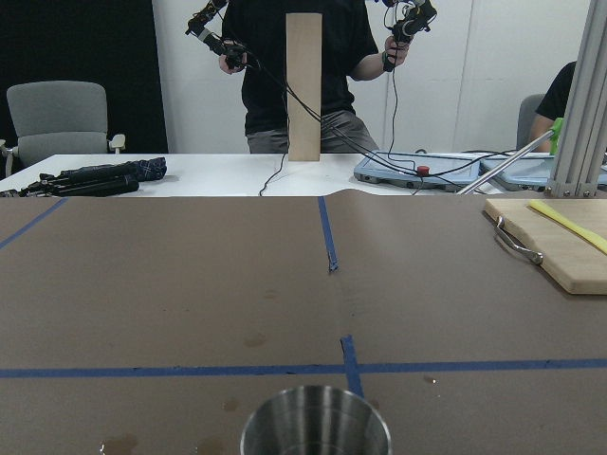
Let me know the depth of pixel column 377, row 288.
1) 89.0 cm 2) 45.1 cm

2

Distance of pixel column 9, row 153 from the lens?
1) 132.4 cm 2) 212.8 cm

2

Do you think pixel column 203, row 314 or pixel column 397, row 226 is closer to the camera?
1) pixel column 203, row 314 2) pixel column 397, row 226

1

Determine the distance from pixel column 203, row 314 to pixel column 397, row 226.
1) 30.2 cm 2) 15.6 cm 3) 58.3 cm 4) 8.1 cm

1

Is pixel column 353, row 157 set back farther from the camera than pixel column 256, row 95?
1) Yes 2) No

2

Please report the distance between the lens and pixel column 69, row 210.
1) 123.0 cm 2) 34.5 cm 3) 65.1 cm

3

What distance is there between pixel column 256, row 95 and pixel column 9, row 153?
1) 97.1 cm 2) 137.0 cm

2

